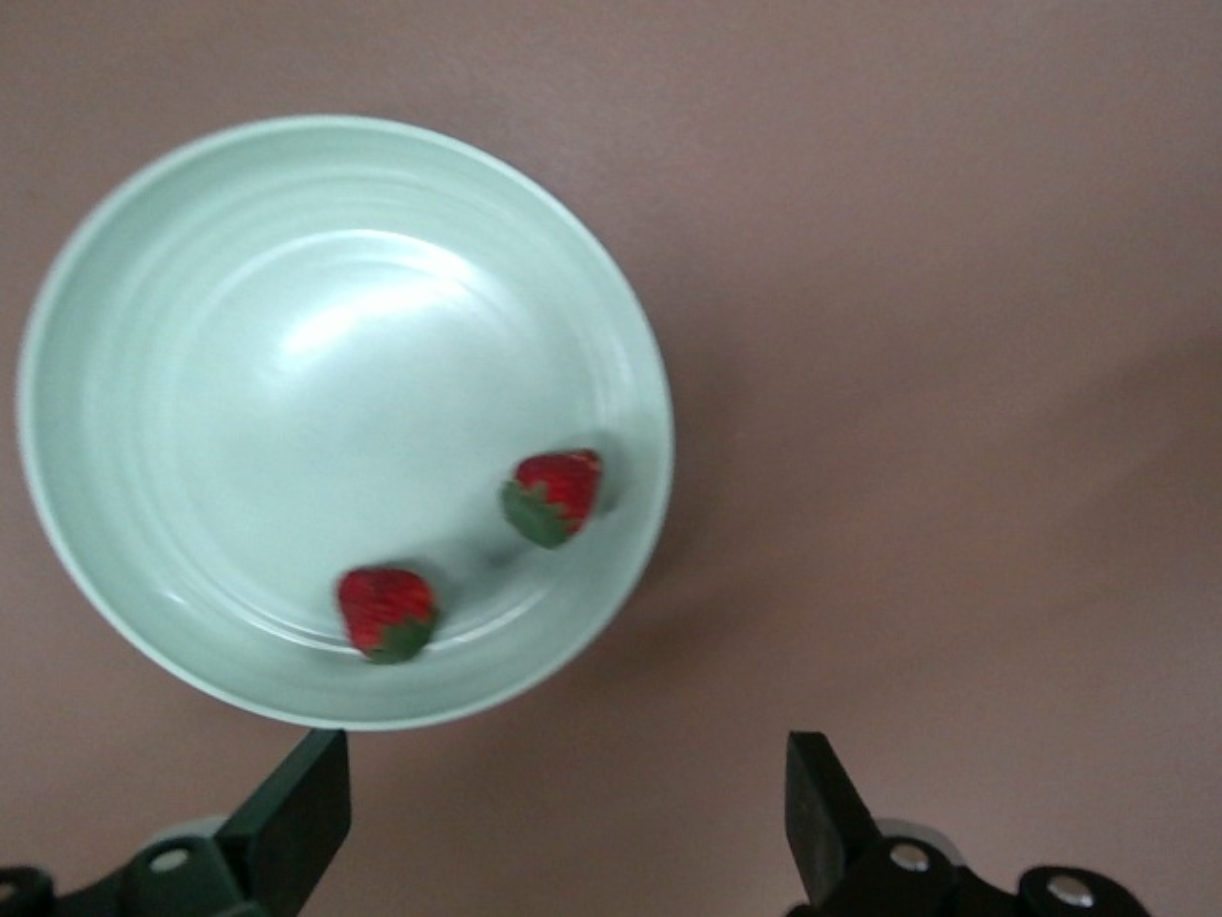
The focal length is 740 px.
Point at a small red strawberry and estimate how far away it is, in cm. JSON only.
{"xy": [548, 495], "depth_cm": 24.1}
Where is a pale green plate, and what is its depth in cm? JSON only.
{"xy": [302, 342], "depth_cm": 24.4}
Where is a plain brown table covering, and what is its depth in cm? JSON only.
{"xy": [913, 234], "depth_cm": 26.9}
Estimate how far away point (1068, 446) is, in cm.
29.6
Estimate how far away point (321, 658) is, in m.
0.259
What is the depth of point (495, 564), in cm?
26.8
